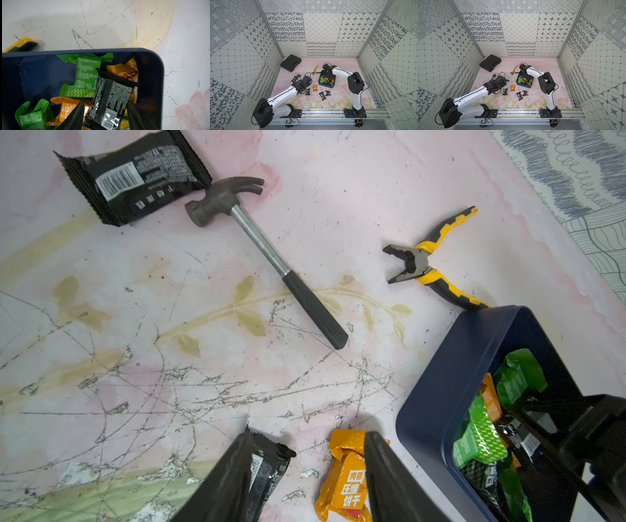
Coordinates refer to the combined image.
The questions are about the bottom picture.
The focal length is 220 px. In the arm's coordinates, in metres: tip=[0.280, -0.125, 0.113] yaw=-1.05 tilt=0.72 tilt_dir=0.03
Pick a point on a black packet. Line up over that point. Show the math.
Black packet: at (266, 468)
Where the gripper would land: (265, 402)
Error right in the picture ≈ -0.001 m
Error up in the picture ≈ -0.041 m
Picture right, in the arm's axes = (cos(yaw), sin(yaw)) = (cos(-1.05), sin(-1.05)) = (0.498, -0.867)
Picture up, in the arm's axes = (-sin(yaw), cos(yaw)) = (0.867, 0.498)
Move = error right × picture right + error up × picture up = -0.001 × (0.498, -0.867) + (-0.041) × (0.867, 0.498) = (-0.036, -0.020) m
New position = tip + move = (0.280, -0.125) + (-0.036, -0.020) = (0.244, -0.145) m
Distance to move = √((-0.036)² + (-0.020)²) = 0.041 m
Lined up to begin with (within 0.02 m)? 0.041 ≥ 0.02, so no
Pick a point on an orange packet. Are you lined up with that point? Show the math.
Orange packet: at (346, 483)
Where the gripper would land: (265, 402)
Error right in the picture ≈ 0.065 m
Error up in the picture ≈ -0.062 m
Picture right, in the arm's axes = (cos(yaw), sin(yaw)) = (cos(-1.05), sin(-1.05)) = (0.498, -0.867)
Picture up, in the arm's axes = (-sin(yaw), cos(yaw)) = (0.867, 0.498)
Move = error right × picture right + error up × picture up = 0.065 × (0.498, -0.867) + (-0.062) × (0.867, 0.498) = (-0.021, -0.087) m
New position = tip + move = (0.280, -0.125) + (-0.021, -0.087) = (0.259, -0.212) m
Distance to move = √((-0.021)² + (-0.087)²) = 0.089 m
Lined up (within 0.02 m)? 0.089 ≥ 0.02, so no
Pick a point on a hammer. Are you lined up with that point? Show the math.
Hammer: at (264, 249)
Where the gripper would land: (265, 402)
Error right in the picture ≈ -0.006 m
Error up in the picture ≈ 0.120 m
Picture right, in the arm's axes = (cos(yaw), sin(yaw)) = (cos(-1.05), sin(-1.05)) = (0.498, -0.867)
Picture up, in the arm's axes = (-sin(yaw), cos(yaw)) = (0.867, 0.498)
Move = error right × picture right + error up × picture up = -0.006 × (0.498, -0.867) + 0.120 × (0.867, 0.498) = (0.101, 0.065) m
New position = tip + move = (0.280, -0.125) + (0.101, 0.065) = (0.381, -0.060) m
Distance to move = √(0.101² + 0.065²) = 0.120 m
Lined up (within 0.02 m)? 0.120 ≥ 0.02, so no
